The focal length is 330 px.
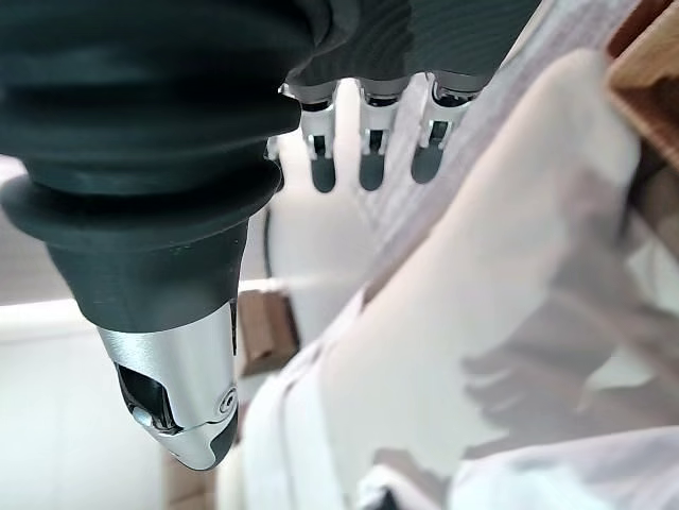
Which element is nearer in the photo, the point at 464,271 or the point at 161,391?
the point at 161,391

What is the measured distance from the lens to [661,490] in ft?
0.969

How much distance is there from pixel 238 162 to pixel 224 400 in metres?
0.083

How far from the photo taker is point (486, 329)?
39.2 centimetres

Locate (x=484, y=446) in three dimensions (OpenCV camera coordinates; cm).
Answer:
(18.2, 20.1, 38.5)

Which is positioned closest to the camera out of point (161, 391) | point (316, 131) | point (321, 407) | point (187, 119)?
point (187, 119)

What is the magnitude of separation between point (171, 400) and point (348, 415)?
23.09 inches

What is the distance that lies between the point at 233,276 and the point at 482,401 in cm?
39.7

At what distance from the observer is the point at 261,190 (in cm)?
7.0

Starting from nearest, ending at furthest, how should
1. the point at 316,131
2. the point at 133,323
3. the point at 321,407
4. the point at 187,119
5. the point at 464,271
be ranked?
the point at 187,119 < the point at 133,323 < the point at 316,131 < the point at 464,271 < the point at 321,407

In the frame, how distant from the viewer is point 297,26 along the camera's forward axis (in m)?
0.061

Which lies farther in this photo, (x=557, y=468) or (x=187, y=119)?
(x=557, y=468)

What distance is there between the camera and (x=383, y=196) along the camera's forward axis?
4.001 ft

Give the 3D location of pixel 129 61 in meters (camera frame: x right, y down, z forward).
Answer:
(-0.028, -0.030, 0.047)

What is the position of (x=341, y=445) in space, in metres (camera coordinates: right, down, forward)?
(0.030, 0.346, 0.664)

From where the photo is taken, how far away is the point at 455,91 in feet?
0.372

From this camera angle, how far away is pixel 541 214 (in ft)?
1.308

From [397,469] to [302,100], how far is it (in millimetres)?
529

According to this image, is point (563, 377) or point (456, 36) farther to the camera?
point (563, 377)

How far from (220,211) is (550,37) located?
2.969ft

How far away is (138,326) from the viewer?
0.253 feet

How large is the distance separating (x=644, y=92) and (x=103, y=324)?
0.610m

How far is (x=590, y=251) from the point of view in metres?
0.377
